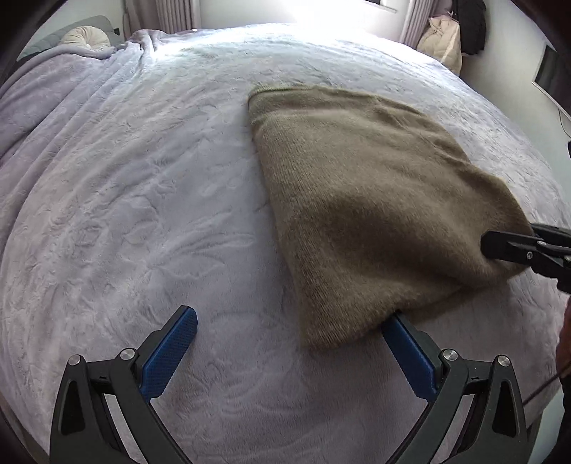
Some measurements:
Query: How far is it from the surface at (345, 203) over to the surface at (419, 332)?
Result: 69 millimetres or so.
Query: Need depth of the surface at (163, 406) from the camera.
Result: It's 83 millimetres away.
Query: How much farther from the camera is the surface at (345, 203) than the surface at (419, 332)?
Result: 26 millimetres, approximately.
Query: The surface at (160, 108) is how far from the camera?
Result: 251 millimetres.
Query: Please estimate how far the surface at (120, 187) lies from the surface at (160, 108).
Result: Around 179 millimetres.
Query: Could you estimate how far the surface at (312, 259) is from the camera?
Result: Looks like 98 millimetres.
